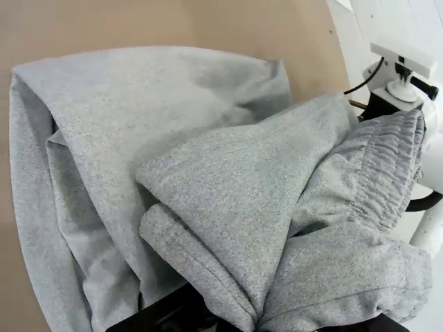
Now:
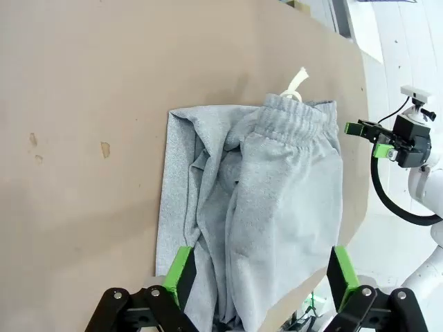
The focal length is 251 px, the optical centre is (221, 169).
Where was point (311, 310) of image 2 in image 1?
hidden
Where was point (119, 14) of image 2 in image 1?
out of view
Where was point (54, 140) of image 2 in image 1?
out of view
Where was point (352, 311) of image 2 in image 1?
on the gripper
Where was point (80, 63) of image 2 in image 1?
out of view
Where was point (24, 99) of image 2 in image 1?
out of view
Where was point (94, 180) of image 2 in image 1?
out of view
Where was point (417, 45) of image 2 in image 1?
out of view
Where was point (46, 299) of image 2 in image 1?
out of view
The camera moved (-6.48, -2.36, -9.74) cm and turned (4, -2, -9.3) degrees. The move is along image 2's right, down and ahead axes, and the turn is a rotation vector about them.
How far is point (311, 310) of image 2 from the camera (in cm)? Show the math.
Match in image 1: hidden, so can't triangulate
Depth by eye: about 76.6 cm
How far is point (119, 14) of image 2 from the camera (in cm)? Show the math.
Match in image 1: out of view, so can't triangulate
Depth by eye: about 16.7 cm
